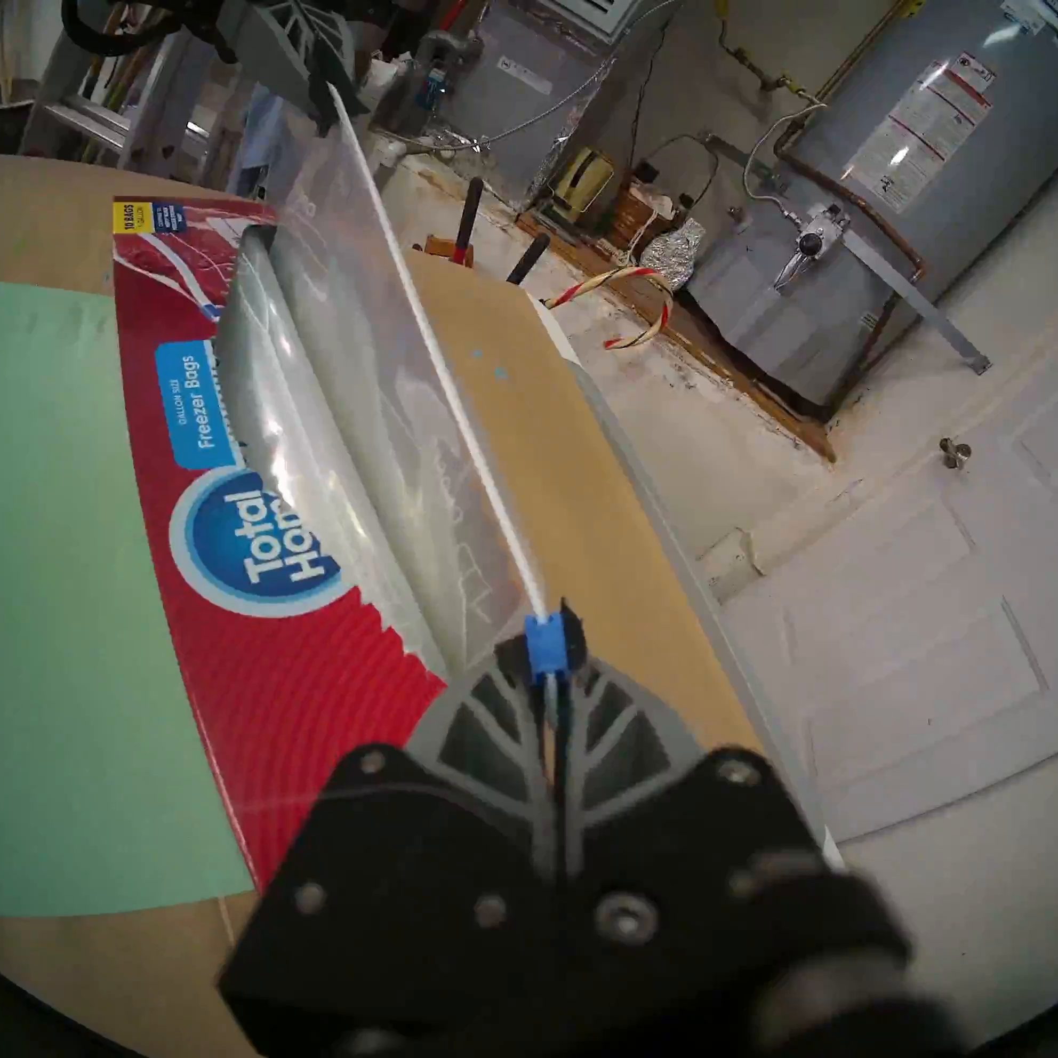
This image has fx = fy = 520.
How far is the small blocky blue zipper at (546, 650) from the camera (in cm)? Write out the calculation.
Actual size ~ 1.3 cm
Edge pixels: (542, 616), (550, 674)
Size in the image = sqrt((550 - 542)**2 + (674 - 616)**2) = 59 px
Depth = focal length * actual size / size in the image = 520 * 1.3 / 59 = 11.5 cm
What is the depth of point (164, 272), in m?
0.259
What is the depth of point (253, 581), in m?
0.195
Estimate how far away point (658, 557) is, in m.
0.362
